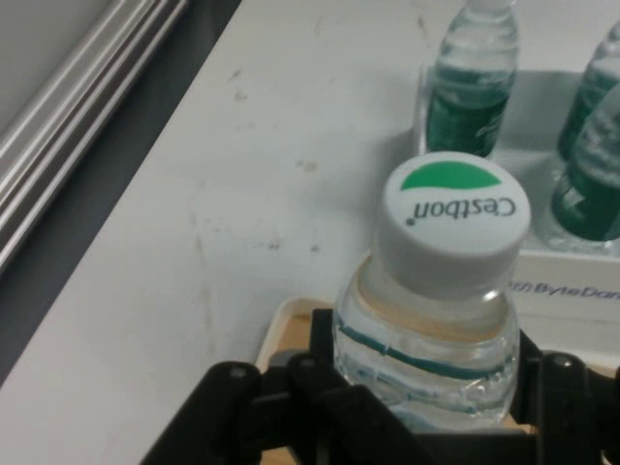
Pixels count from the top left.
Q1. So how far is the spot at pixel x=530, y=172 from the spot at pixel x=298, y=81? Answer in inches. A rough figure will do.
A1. 10 in

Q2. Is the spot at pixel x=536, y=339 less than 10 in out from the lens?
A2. No

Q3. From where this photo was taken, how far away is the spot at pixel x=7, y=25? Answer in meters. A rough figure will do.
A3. 0.64 m

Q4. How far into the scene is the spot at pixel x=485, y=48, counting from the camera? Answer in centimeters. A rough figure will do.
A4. 42 cm

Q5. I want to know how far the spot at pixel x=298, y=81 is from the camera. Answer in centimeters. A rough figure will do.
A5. 63 cm

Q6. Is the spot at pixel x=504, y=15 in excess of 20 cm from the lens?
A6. Yes

